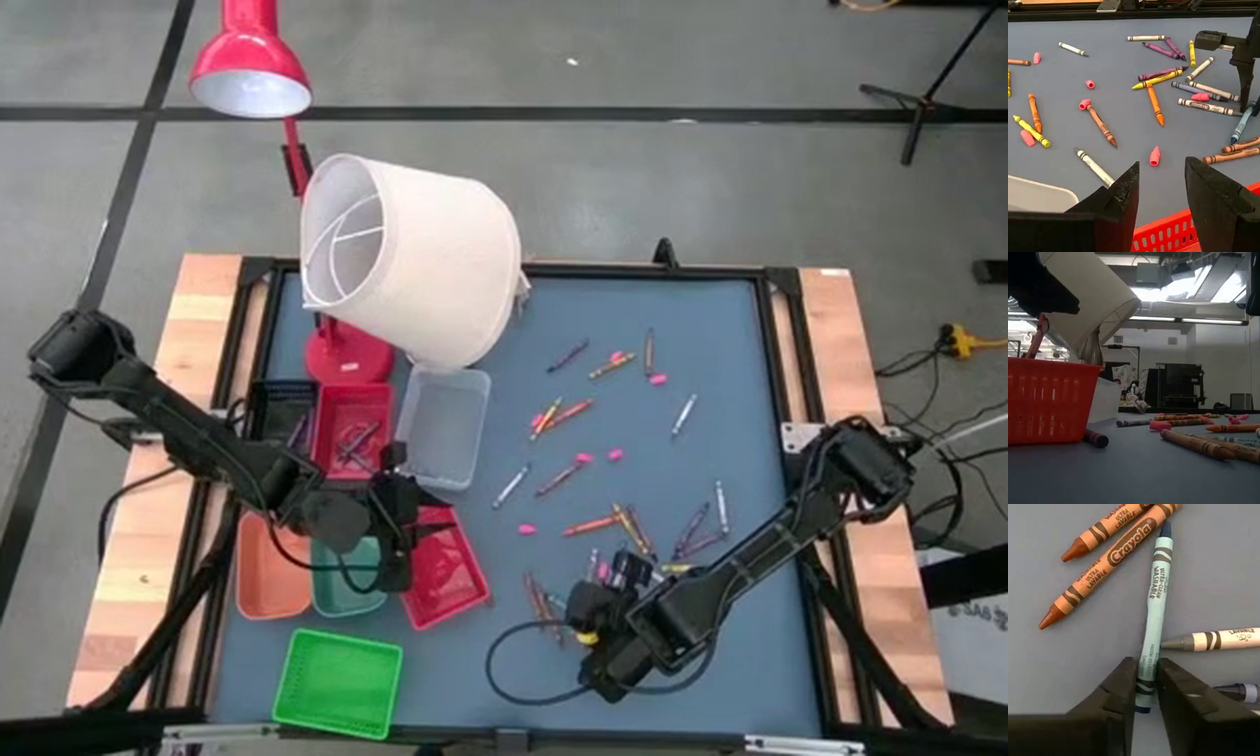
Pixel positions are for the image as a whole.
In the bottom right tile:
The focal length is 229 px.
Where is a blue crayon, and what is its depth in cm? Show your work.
Pixel: (1153, 602)
Endpoints: (1142, 713), (1166, 522)
Size in the image = √((1166 − 1142)² + (713 − 522)²) = 193 px
Physical size ≈ 8.4 cm
Depth = focal length × physical size / size in the image = 229 × 8.4 / 193 = 10.0 cm
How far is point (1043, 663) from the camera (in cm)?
10.3
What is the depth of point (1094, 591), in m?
0.104
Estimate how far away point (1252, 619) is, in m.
0.102
